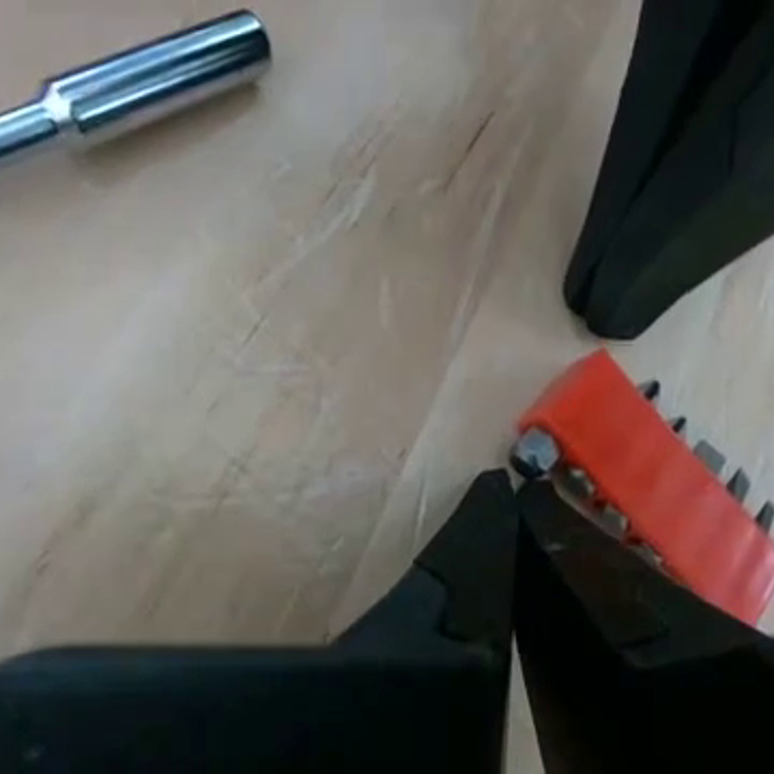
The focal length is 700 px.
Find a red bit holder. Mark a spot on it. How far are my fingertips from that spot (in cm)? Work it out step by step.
Where the fingertips would meet: pixel (517, 515), depth ≈ 11.0 cm
Red bit holder: pixel (592, 411), depth ≈ 10.2 cm
Forward = object depth - fingertip depth = 10.2 - 11.0 = -0.8 cm
Right of the fingertips ≈ 1.0 cm
Down from the fingertips ≈ -1.6 cm
Straight-line distance = sqrt(forward^2 + right^2 + down^2) = sqrt((-0.8)^2 + 1.0^2 + (-1.6)^2) = 2.0 cm
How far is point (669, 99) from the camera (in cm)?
9.2
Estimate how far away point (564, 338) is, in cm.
11.0
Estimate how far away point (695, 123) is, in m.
0.093
